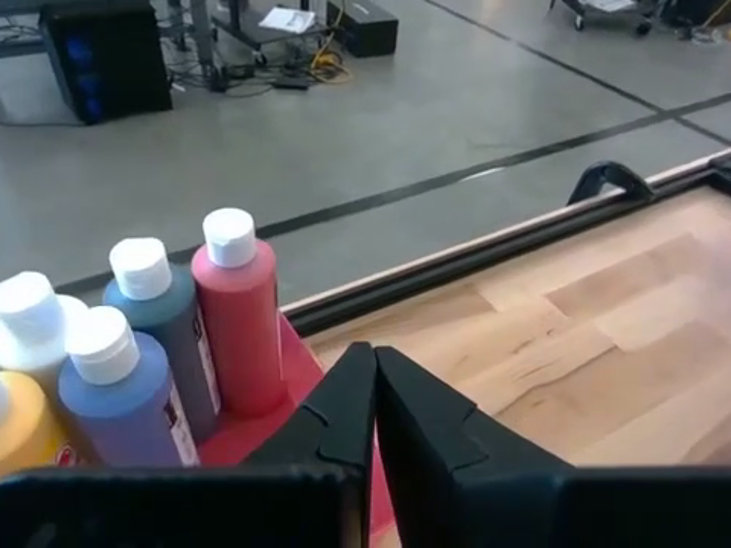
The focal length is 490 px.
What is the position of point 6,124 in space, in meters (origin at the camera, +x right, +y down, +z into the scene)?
(-1.724, -0.722, 2.233)

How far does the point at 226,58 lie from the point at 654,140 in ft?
7.764

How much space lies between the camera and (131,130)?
228.3cm

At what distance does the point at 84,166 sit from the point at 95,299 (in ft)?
2.720

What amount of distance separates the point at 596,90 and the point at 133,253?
328.8 centimetres

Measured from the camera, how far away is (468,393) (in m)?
0.394

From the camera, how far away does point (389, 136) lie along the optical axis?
7.956 feet

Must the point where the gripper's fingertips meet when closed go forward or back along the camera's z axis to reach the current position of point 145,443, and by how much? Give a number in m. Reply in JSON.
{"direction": "forward", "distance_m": 0.122}

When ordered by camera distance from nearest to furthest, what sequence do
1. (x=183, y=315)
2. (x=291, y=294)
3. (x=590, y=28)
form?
(x=183, y=315)
(x=291, y=294)
(x=590, y=28)

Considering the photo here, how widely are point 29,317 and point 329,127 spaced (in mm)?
2353

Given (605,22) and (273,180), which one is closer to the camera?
(273,180)

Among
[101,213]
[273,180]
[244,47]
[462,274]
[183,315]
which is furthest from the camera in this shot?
[244,47]

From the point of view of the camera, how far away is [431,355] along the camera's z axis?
41.9 cm

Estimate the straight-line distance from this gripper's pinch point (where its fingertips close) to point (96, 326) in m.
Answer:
0.152

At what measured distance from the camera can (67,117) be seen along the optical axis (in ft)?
7.532

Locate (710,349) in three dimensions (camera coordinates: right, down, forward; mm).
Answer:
(301, 66, 451)

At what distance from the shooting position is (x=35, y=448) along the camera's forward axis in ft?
0.657

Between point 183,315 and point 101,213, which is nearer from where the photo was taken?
point 183,315

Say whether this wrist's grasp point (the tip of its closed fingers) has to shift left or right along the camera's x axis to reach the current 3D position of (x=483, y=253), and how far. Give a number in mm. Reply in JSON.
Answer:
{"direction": "right", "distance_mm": 115}

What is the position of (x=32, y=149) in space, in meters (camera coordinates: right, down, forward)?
(-1.494, -0.558, 2.096)

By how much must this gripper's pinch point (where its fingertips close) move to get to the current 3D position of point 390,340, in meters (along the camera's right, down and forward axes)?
(0.019, 0.037, 0.317)

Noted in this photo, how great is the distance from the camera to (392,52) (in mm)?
3163

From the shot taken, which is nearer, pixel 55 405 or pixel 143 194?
pixel 55 405

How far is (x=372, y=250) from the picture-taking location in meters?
1.799

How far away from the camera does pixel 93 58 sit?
2116 millimetres

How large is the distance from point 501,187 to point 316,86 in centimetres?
126.4

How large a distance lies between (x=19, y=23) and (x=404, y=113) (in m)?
1.934
